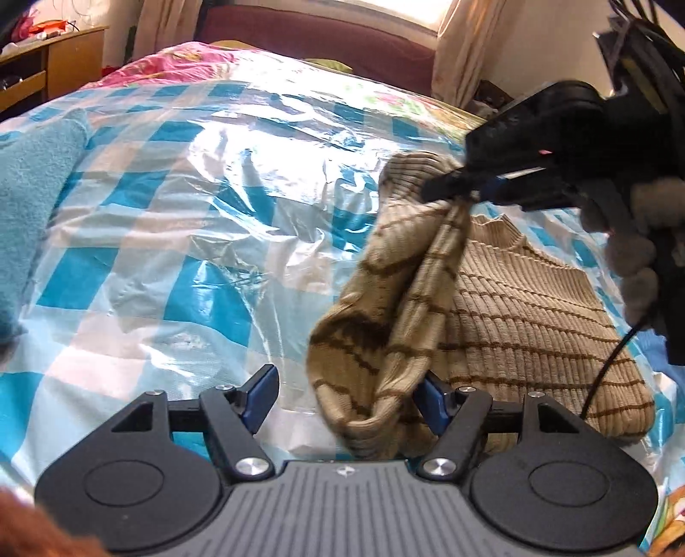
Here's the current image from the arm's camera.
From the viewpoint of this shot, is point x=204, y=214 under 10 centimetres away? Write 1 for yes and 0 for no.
0
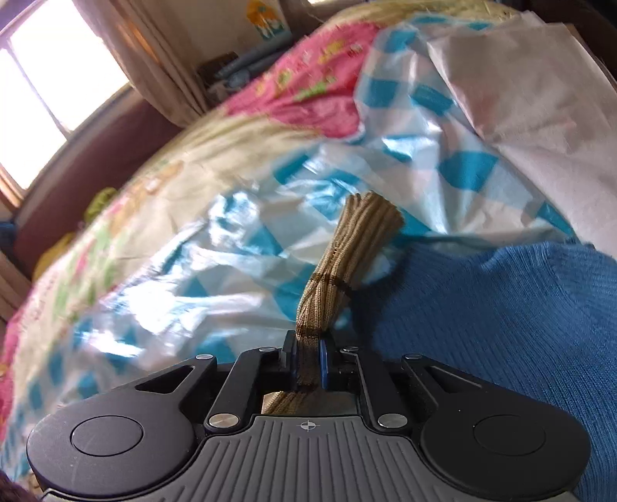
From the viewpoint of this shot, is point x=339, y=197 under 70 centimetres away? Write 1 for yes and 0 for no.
1
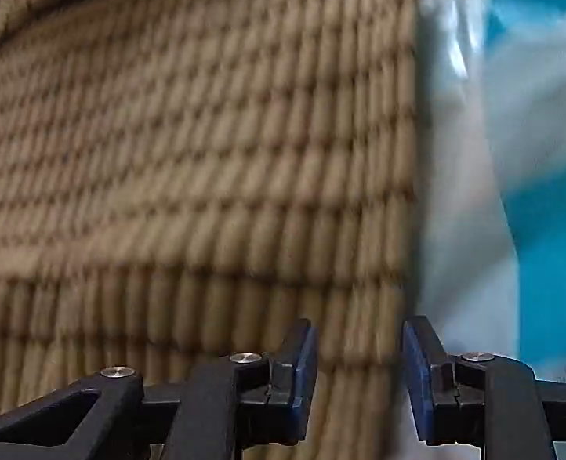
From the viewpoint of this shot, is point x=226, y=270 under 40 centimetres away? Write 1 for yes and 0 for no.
1
